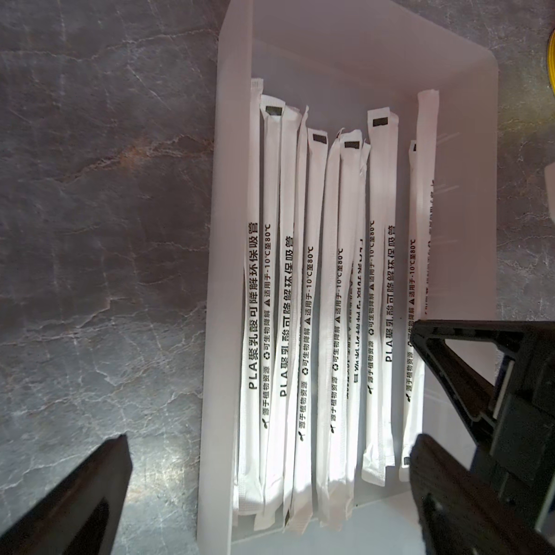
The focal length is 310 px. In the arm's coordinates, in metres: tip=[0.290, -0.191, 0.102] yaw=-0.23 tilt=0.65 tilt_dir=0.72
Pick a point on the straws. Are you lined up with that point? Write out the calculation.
Straws: at (306, 287)
Spot straight below the gripper: (207, 382)
Error right in the picture ≈ 0.064 m
Error up in the picture ≈ 0.048 m
Picture right, in the arm's axes = (cos(yaw), sin(yaw)) = (cos(-0.23), sin(-0.23)) = (0.974, -0.228)
Picture up, in the arm's axes = (-sin(yaw), cos(yaw)) = (0.228, 0.974)
Move = error right · picture right + error up · picture up = 0.064 · (0.974, -0.228) + 0.048 · (0.228, 0.974) = (0.073, 0.032) m
Target = tip + move = (0.290, -0.191) + (0.073, 0.032) = (0.363, -0.159) m
Length of the move = √(0.073² + 0.032²) = 0.080 m
Lined up (within 0.02 m)? 0.080 ≥ 0.02, so no
